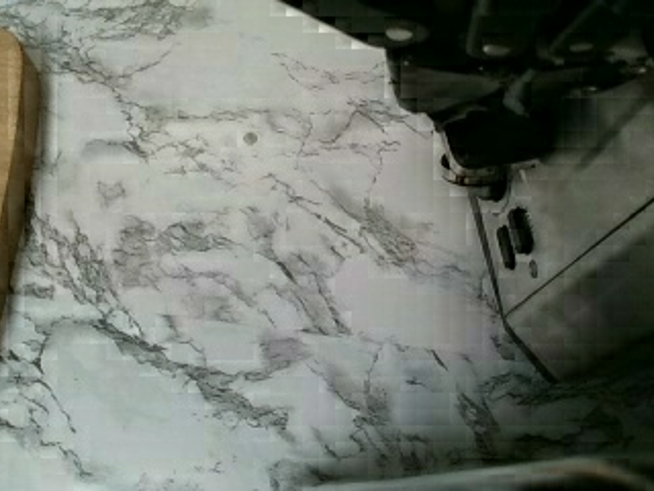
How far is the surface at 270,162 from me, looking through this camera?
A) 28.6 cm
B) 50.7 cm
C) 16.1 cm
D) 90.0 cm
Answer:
A)
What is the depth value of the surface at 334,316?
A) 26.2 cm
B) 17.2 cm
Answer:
A)
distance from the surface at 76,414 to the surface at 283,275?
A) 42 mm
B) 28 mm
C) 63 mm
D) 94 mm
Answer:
D)
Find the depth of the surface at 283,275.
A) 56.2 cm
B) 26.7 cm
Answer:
B)
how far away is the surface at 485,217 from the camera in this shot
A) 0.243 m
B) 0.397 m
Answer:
A)
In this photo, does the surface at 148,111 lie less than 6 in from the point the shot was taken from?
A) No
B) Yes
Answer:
A)
